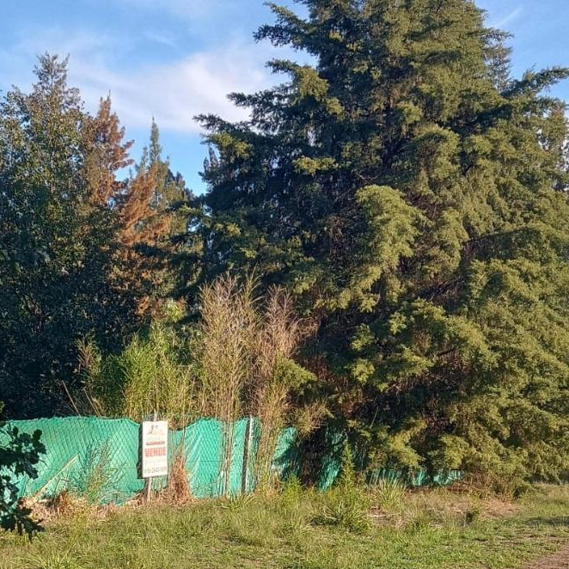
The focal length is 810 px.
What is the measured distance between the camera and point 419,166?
1809 centimetres

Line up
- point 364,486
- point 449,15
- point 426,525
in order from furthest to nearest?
point 449,15, point 364,486, point 426,525

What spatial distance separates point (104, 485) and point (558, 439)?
1150 centimetres

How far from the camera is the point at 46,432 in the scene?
11.6 m

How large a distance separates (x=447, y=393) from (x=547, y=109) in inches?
280

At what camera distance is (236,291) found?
679 inches

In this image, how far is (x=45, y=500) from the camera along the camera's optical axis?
447 inches

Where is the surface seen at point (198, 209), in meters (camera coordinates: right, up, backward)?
(-2.05, 1.80, -19.40)

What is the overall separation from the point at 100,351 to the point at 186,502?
777cm

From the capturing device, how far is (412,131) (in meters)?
19.3

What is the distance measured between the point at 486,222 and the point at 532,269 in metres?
1.97

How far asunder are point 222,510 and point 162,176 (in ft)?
130

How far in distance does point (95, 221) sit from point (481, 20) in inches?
464

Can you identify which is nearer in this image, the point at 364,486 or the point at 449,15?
the point at 364,486

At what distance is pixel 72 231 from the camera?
2148 centimetres

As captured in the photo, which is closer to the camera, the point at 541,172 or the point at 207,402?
the point at 207,402

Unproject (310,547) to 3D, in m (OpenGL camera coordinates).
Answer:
(0.34, -3.46, -10.73)

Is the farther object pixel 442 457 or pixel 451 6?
pixel 451 6

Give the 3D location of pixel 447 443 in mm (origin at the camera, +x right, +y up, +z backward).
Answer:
(3397, -3314, -17144)

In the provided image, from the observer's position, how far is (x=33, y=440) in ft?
13.5

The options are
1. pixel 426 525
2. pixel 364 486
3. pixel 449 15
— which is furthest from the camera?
pixel 449 15

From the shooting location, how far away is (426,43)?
19245 mm

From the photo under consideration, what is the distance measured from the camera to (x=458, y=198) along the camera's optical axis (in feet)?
60.8
